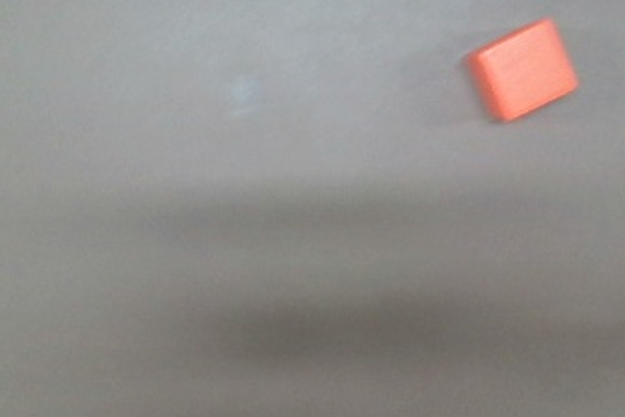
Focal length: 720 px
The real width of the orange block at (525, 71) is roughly 6.0 centimetres.
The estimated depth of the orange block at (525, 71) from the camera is 47.0 centimetres.
